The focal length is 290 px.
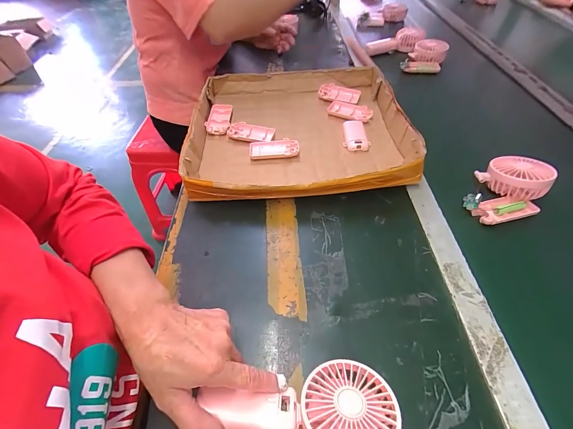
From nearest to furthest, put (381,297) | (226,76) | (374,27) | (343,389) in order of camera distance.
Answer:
1. (343,389)
2. (381,297)
3. (226,76)
4. (374,27)

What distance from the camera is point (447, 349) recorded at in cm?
33.4

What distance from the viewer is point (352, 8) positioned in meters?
1.03

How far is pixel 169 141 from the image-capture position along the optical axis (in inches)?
36.95

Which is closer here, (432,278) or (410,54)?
(432,278)

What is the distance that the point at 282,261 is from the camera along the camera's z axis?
41.5 centimetres

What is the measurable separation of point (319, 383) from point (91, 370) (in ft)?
0.65

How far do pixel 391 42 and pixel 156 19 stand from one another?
0.61 m

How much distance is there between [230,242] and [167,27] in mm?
547

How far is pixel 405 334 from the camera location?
0.35 meters

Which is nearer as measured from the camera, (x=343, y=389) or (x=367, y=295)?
(x=343, y=389)

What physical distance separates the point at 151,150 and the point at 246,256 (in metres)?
0.74

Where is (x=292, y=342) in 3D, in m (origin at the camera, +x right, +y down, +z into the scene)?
(0.007, 0.154, 0.345)

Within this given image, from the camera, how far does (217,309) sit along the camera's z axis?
0.29 meters

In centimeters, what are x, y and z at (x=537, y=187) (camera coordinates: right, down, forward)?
(38.1, -4.2, 43.5)

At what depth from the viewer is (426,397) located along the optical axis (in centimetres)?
30.5

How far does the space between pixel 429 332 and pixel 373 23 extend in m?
0.91

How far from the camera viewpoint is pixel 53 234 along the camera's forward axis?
0.29m

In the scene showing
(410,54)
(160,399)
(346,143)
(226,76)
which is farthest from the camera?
(410,54)

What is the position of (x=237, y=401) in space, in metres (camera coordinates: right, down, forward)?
(-0.045, 0.171, 0.262)

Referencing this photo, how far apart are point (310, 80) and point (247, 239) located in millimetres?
433

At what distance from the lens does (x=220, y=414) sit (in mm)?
254

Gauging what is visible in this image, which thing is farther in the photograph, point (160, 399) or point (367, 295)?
point (367, 295)
